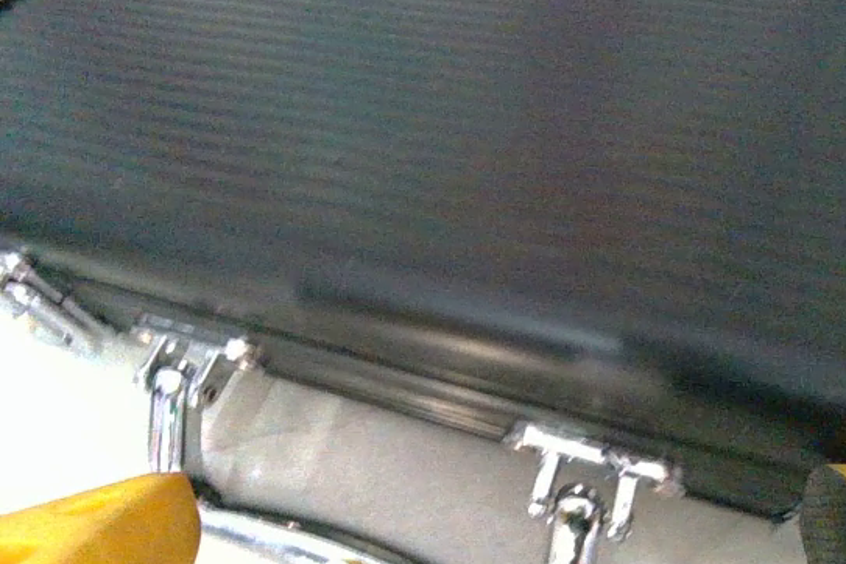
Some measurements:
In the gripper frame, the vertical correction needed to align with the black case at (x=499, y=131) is 4.4 cm up.
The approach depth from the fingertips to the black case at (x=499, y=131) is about 5.3 cm.
